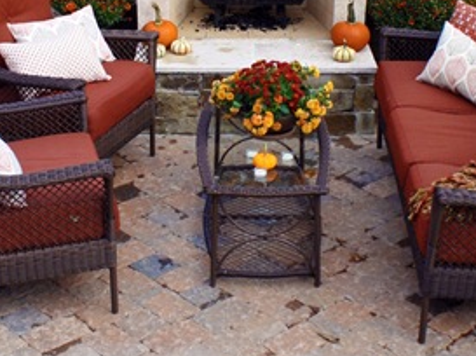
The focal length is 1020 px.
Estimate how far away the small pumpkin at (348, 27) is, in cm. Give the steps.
Edge pixels: (353, 1), (353, 50)
Actual span ≈ 33.1 cm
Apparent span = 50 - 1 = 49 px
Depth = focal length · actual span / apparent span = 1020 · 33.1 / 49 = 689.0 cm
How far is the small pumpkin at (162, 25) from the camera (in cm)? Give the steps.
Edge pixels: (151, 7), (178, 34)
Actual span ≈ 26.1 cm
Apparent span = √((178 - 151)² + (34 - 7)²) = 38 px
Depth = focal length · actual span / apparent span = 1020 · 26.1 / 38 = 700.6 cm
